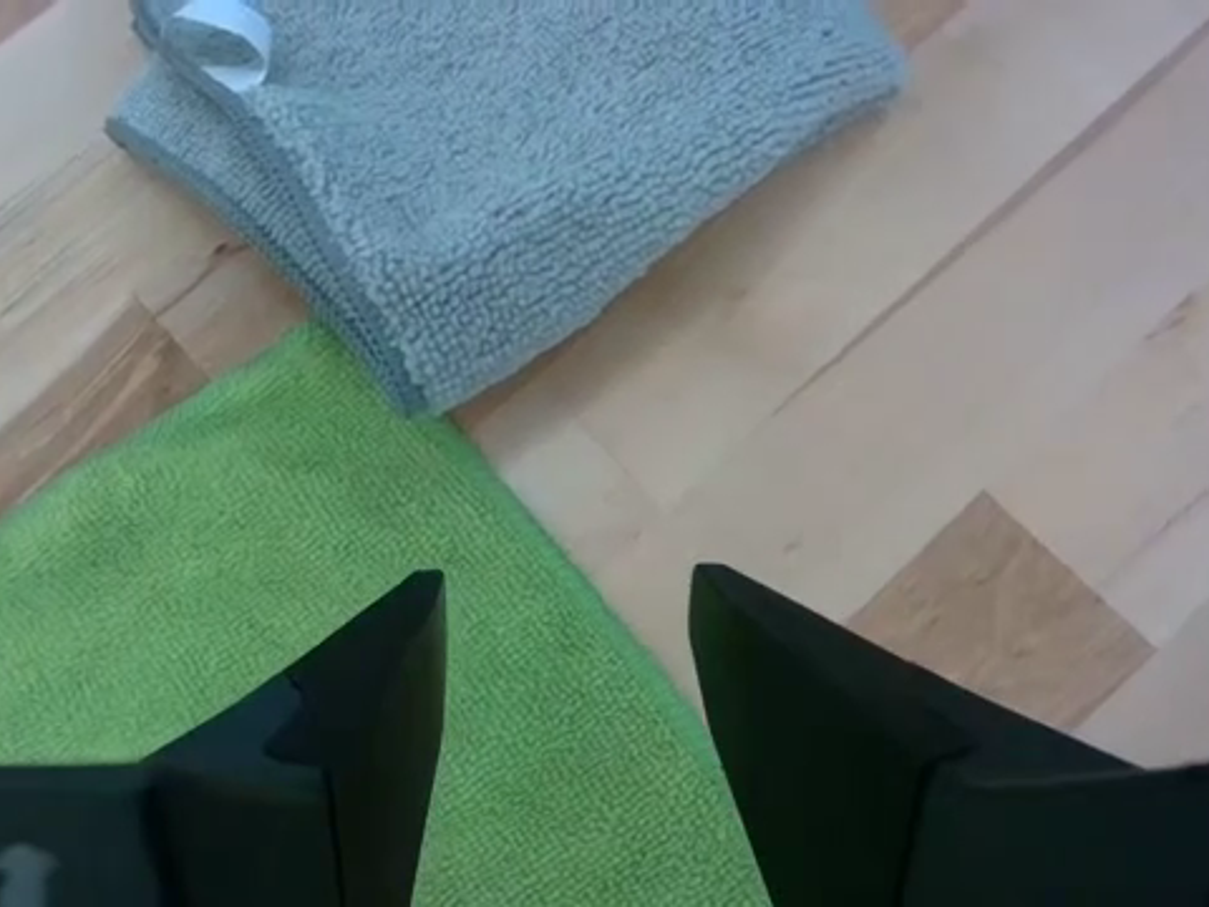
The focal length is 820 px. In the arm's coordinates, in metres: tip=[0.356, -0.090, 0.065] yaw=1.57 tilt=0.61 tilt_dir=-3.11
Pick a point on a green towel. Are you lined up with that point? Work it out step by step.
Green towel: pixel (64, 643)
Going straight down, the gripper lands at: (544, 633)
Gap right in the picture ~ -0.108 m
Gap up in the picture ~ -0.002 m
Picture right, in the arm's axes = (cos(yaw), sin(yaw)) = (cos(1.57), sin(1.57)) = (0.001, 1.000)
Picture up, in the arm's axes = (-sin(yaw), cos(yaw)) = (-1.000, 0.001)
Move = gap right * picture right + gap up * picture up = -0.108 * (0.001, 1.000) + (-0.002) * (-1.000, 0.001) = (0.002, -0.108) m
New position = tip + move = (0.356, -0.090) + (0.002, -0.108) = (0.358, -0.198) m
Length of the move = sqrt(0.002**2 + (-0.108)**2) = 0.108 m
Lined up (within 0.02 m)? 0.108 >= 0.02, so no
